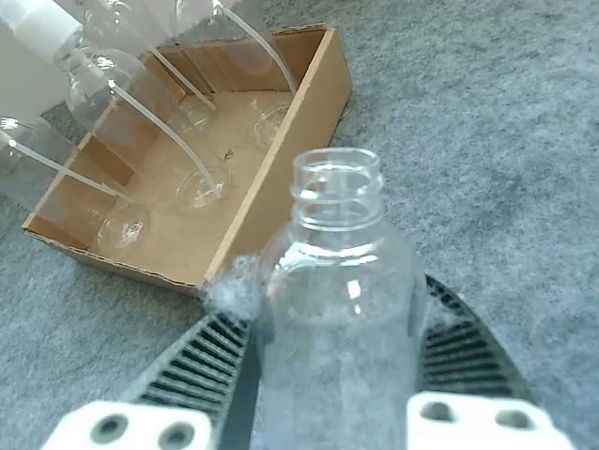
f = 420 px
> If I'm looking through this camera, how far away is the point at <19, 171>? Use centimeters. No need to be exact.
21
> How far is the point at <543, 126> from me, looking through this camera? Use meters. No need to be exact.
0.19
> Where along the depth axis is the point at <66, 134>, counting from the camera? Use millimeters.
379
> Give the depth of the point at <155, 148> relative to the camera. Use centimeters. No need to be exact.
23
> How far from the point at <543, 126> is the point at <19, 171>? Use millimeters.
251
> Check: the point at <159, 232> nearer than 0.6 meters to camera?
Yes.
